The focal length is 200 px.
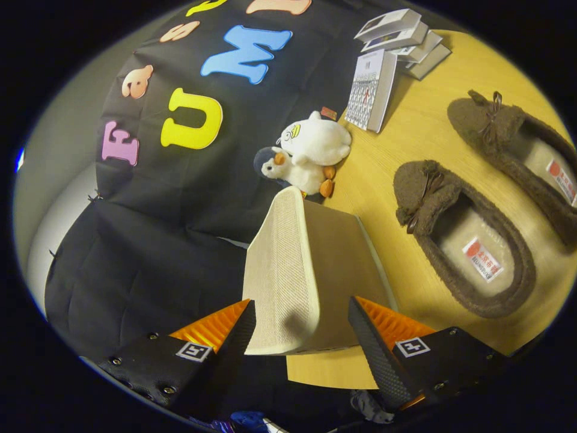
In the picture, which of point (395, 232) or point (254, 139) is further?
point (254, 139)

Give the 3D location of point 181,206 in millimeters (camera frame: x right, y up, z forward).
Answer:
(-609, 70, 1009)

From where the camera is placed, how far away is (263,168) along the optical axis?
515 mm

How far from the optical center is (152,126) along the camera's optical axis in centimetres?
71.1

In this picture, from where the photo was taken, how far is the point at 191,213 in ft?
3.440

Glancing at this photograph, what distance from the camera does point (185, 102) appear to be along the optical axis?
0.659 metres

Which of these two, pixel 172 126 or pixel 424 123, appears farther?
pixel 172 126

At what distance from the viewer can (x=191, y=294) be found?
31.03 inches

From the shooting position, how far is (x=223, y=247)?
1.067 m

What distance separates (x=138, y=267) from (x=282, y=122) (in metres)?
1.028

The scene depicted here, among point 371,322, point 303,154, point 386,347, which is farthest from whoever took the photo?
point 303,154

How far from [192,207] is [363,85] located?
103.5 centimetres

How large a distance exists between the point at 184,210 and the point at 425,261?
1.133 metres

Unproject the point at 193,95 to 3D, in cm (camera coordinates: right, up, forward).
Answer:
(-43.4, 62.2, 64.0)

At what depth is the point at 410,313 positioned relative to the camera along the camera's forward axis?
0.209 metres

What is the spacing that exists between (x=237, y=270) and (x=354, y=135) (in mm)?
903

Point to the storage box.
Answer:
(307, 270)

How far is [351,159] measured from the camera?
0.468 meters
